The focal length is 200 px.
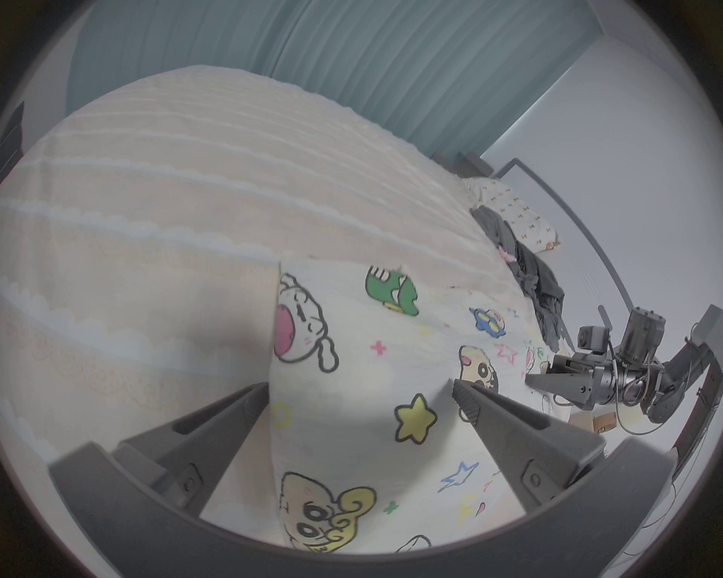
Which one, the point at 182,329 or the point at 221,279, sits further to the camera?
the point at 221,279

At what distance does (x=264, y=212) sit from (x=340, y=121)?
552mm

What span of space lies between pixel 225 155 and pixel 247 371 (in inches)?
8.85

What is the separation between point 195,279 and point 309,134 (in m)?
0.349

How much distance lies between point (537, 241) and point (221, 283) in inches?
53.41

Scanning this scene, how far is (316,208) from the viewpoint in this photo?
7.40 inches

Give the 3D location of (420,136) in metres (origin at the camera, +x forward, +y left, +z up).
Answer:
(1.184, -0.443, 1.136)

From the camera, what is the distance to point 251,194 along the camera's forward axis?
0.153 meters

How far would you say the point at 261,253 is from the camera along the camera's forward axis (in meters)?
0.128

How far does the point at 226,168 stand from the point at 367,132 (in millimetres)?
592

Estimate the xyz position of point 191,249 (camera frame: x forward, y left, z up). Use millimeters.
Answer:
(101, 110, 26)

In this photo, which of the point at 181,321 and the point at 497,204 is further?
the point at 497,204

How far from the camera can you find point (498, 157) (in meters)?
1.222

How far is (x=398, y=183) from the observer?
0.370m

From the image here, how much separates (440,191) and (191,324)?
65.8 cm

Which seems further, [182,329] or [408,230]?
[408,230]

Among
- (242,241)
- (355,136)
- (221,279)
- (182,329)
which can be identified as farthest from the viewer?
(355,136)

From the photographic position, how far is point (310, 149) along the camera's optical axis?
26.2 cm

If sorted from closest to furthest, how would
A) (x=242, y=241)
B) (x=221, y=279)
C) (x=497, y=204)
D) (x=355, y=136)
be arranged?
(x=221, y=279) < (x=242, y=241) < (x=355, y=136) < (x=497, y=204)

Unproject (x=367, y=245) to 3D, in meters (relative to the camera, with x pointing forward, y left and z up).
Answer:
(0.197, -0.008, 0.044)

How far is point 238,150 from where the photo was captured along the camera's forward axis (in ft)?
0.582

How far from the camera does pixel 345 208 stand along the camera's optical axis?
215 millimetres

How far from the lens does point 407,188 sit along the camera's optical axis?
1.252ft
